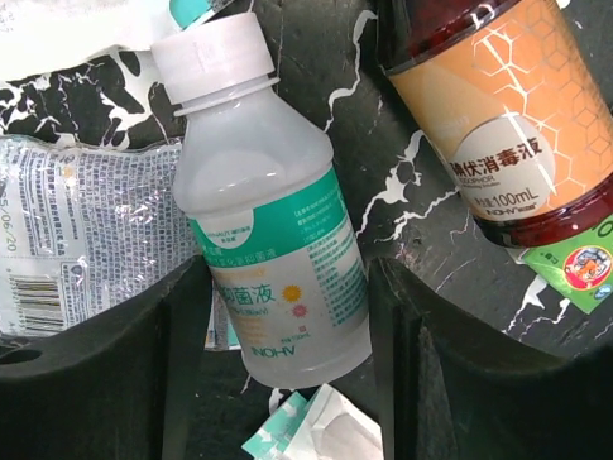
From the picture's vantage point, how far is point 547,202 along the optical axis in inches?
4.76

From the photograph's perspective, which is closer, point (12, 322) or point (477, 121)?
point (477, 121)

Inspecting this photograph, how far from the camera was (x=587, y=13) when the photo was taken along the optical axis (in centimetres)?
14.4

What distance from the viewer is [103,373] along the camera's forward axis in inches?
2.69

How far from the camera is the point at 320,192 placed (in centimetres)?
12.8

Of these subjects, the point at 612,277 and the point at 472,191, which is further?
the point at 612,277

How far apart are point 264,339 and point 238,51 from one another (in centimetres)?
7.7

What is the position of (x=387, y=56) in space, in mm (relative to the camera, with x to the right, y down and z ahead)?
(20, -44, 123)

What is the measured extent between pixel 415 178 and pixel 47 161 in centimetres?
11.5

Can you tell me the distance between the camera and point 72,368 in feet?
0.213

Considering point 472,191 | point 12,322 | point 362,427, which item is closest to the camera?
point 472,191

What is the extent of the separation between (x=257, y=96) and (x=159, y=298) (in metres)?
0.056

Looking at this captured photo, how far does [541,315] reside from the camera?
0.598 feet

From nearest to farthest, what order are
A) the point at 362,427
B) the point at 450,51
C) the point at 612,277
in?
the point at 450,51 < the point at 612,277 < the point at 362,427

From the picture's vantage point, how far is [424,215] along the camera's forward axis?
0.554 ft

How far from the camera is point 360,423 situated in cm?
19.7

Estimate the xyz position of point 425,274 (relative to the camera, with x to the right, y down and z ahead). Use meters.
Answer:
(0.042, 0.016, 0.177)

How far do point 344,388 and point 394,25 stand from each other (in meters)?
0.136

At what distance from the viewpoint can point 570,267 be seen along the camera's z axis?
0.496ft

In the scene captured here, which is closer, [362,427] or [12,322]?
[12,322]

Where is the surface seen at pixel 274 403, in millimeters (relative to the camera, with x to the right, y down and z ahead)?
(-12, 68, 199)

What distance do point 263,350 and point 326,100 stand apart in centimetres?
7.8

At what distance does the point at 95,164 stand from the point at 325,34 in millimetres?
80
